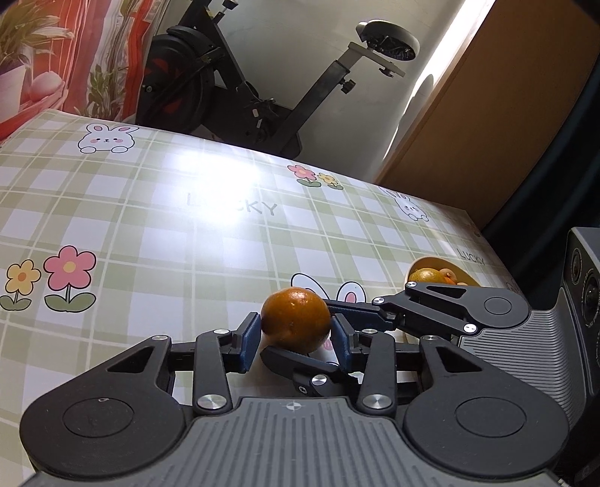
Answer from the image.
- Which is nearer to us in this shot, point (x=194, y=108) or the worktop at (x=158, y=232)?
- The worktop at (x=158, y=232), it seems.
- What distance is point (x=419, y=120) from the camera at (mm)?
- 531 mm from the camera.
- Please report the distance between the lens and point (x=440, y=330). (Unit: mm)
- Roughly 133 mm.
- How far does the worktop at (x=158, y=232) sit from point (x=194, y=108) (mm)?
- Somewhere around 922 mm.
- how far away is point (x=222, y=260) from the camera in this shot
(Unit: mm)
- It's 208 mm away.
- Estimate how far from the lens point (x=223, y=232) is. (Unit: mm)
- Point (x=223, y=232) sits about 229 mm away.
- Where along the depth axis is point (x=68, y=282), counting from the camera (mm)?
- It's roughly 138 mm from the lens.
